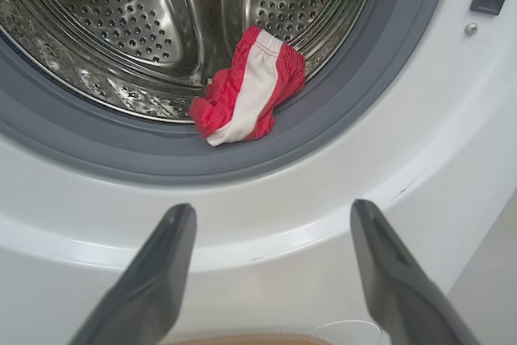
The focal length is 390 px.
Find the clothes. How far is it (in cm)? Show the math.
Pixel: (248, 98)
Opposite edges: (210, 144), (285, 43)
Size in the image = √((285 − 210)² + (144 − 43)²) = 126 px
Actual size ≈ 10.5 cm
Depth = focal length × actual size / size in the image = 390 × 10.5 / 126 = 32.5 cm
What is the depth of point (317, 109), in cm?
28.1
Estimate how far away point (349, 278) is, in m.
0.374
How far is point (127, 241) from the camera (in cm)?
32.1
